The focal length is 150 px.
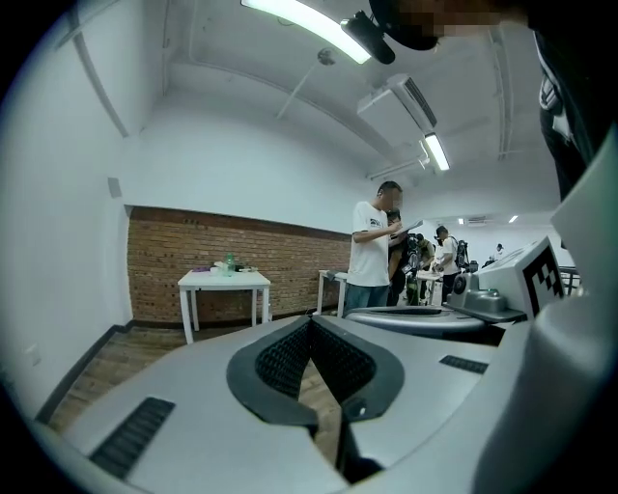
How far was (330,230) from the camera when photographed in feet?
7.424

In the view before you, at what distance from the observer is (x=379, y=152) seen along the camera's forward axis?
7.499 feet

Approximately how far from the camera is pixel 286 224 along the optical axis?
2.019m

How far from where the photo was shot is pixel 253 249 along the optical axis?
5.864 feet

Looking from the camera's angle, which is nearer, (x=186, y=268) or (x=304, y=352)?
(x=304, y=352)

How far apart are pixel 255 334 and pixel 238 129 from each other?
2.238 m

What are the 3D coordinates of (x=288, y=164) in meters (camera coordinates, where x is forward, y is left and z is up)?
(1.866, 0.237, 1.130)

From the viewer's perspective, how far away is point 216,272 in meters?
1.343

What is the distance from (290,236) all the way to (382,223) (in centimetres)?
126.3

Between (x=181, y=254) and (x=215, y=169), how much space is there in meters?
1.039

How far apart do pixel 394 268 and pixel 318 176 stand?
1700 millimetres

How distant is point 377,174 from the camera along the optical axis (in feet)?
8.820

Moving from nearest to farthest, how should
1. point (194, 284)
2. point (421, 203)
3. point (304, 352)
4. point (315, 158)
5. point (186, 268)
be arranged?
point (304, 352)
point (194, 284)
point (186, 268)
point (315, 158)
point (421, 203)

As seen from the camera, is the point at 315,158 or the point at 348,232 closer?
the point at 315,158

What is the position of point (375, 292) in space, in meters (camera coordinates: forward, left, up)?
(1.121, -0.585, -0.398)

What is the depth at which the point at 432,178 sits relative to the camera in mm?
2884

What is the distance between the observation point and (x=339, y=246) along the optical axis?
2532mm
